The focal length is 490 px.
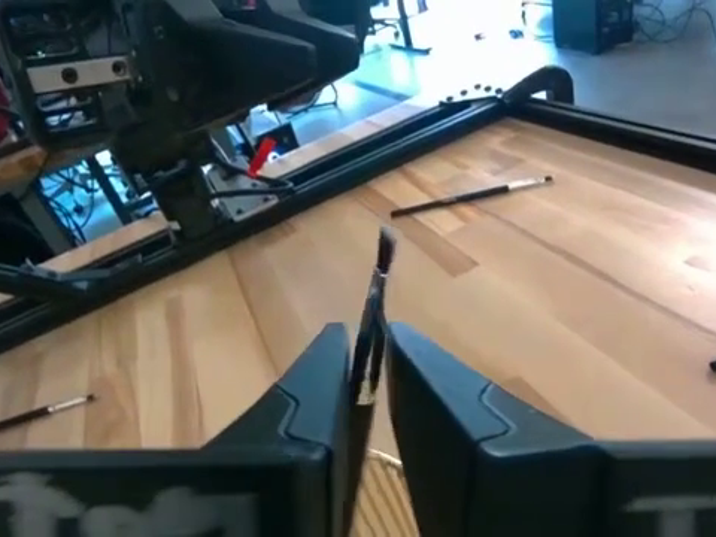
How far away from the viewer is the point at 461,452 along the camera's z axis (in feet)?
0.22

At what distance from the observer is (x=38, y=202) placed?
1.32 meters

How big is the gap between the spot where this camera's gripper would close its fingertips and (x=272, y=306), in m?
0.29

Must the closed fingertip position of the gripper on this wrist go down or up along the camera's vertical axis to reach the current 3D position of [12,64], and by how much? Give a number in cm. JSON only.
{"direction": "up", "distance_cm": 9.6}

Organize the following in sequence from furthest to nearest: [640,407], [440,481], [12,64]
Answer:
[640,407] → [12,64] → [440,481]

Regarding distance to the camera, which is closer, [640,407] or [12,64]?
[12,64]

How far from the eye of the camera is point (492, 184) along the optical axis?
0.45 meters

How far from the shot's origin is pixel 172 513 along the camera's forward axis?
1.32 inches

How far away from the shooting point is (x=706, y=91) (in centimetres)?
221.2

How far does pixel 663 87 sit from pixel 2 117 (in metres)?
2.76

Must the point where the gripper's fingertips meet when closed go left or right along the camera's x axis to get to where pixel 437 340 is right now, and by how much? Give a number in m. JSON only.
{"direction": "right", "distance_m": 0.046}

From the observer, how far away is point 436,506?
0.08 metres

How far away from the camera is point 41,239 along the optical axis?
1407 millimetres

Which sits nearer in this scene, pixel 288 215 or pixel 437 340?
pixel 437 340

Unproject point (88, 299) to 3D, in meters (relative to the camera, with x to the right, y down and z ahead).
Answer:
(-0.261, 0.030, 0.453)

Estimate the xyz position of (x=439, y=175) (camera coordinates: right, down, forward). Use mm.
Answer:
(80, -93, 489)

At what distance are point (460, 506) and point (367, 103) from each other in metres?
3.38

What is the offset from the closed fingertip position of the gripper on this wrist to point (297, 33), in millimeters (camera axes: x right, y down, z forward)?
(-29, -115, 89)

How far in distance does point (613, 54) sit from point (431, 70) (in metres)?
1.14

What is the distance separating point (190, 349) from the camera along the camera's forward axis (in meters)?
0.37

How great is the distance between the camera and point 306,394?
0.07 m

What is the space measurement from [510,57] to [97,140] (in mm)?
3519

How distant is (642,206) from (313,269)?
253 millimetres

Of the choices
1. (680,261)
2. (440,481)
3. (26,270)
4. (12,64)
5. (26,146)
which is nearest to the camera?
(440,481)

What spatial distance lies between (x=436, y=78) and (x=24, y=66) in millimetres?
3424

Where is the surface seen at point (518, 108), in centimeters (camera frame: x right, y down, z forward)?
(17.4, -17.5, 53.7)

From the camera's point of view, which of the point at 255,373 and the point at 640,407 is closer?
the point at 640,407
